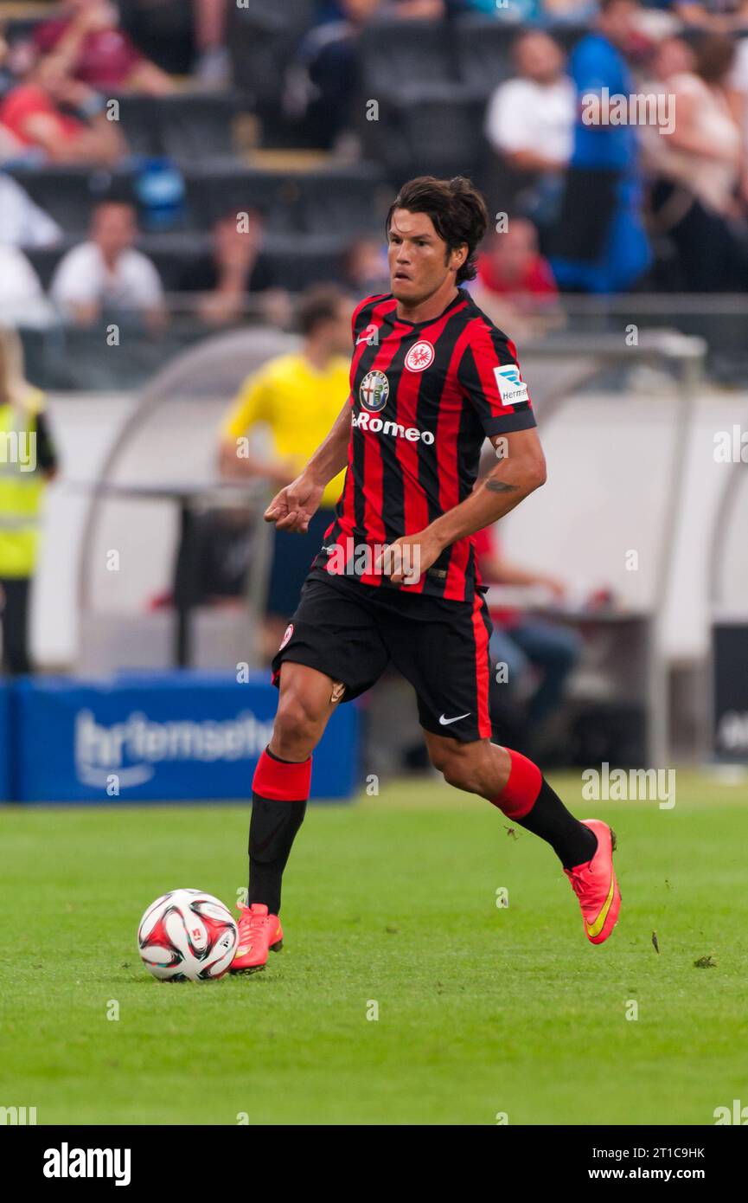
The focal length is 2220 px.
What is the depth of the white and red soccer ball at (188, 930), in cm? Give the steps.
Edge pixels: (137, 935), (238, 935)
Physical span ≈ 29.6 cm
Span in pixels = 238 − 137 = 101 px
Distance = focal length × physical span / span in pixels = 2220 × 29.6 / 101 = 650.6 cm
